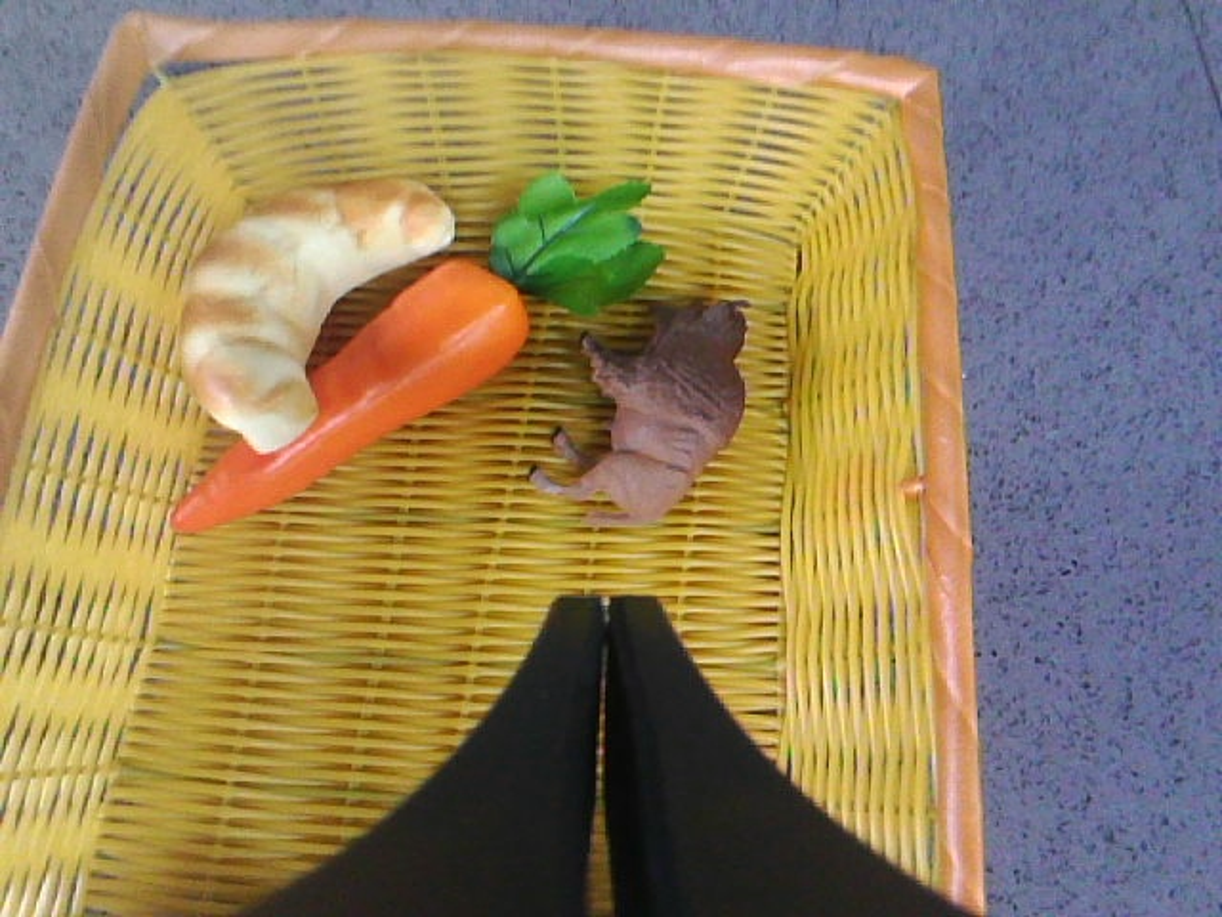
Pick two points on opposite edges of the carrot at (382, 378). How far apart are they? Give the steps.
Physical span ~ 14.3 cm
Endpoints: (173, 527), (513, 286)
Span in pixels = sqrt((513 - 173)**2 + (527 - 286)**2) = 417 px
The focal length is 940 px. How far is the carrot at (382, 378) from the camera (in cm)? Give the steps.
Depth = focal length * physical span / span in pixels = 940 * 14.3 / 417 = 32.2 cm
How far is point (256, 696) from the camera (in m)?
0.319
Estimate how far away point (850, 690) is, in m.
0.294
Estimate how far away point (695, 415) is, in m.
0.320
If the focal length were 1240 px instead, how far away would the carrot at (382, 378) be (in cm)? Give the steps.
Depth = focal length * physical span / span in pixels = 1240 * 14.3 / 417 = 42.5 cm
